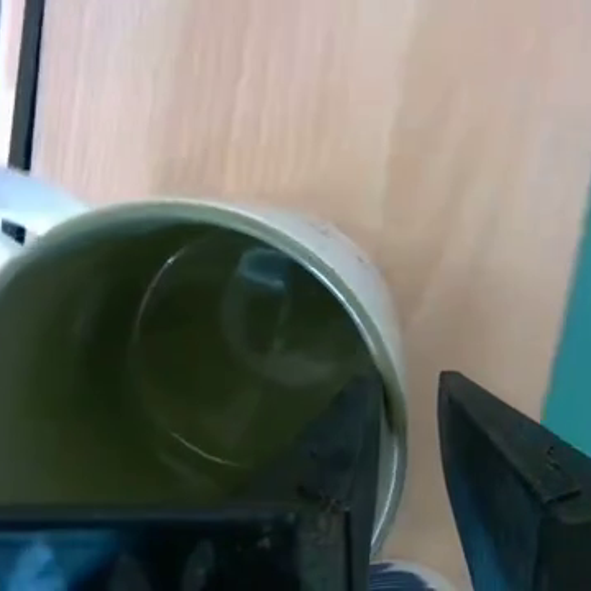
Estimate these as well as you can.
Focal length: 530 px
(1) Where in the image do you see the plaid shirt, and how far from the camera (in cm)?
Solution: not in this picture
